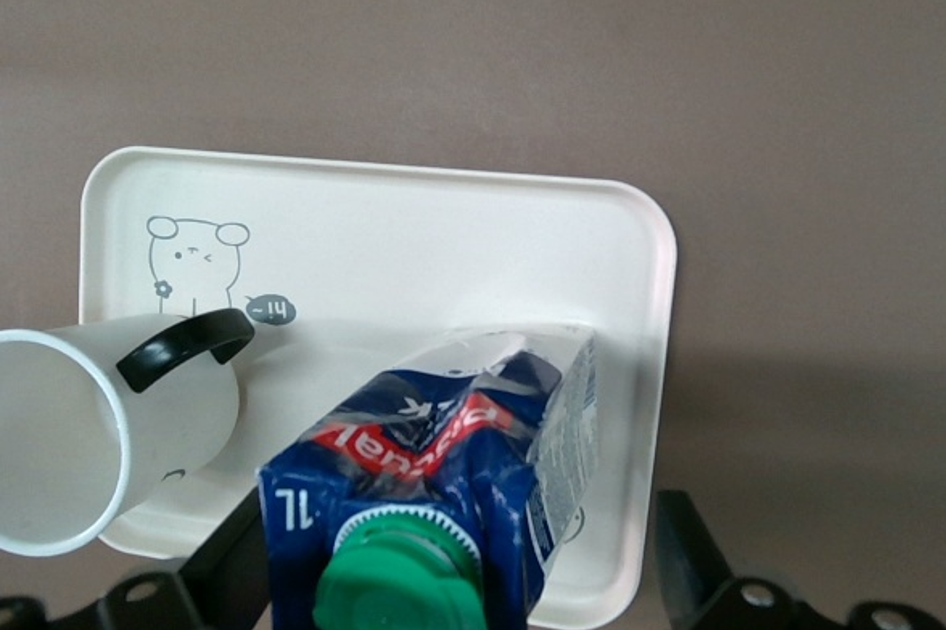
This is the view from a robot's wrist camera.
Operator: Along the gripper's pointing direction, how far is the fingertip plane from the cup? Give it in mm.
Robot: around 134 millimeters
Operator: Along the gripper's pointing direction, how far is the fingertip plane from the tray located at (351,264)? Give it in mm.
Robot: around 163 millimeters
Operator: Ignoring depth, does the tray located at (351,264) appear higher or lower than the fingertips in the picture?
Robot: higher
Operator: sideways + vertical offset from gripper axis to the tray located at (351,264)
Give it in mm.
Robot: 73 millimeters left; 49 millimeters up
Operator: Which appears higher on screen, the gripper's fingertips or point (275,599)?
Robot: the gripper's fingertips
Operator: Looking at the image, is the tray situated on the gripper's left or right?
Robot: left
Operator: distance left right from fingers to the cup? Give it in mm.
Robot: 206 millimeters left
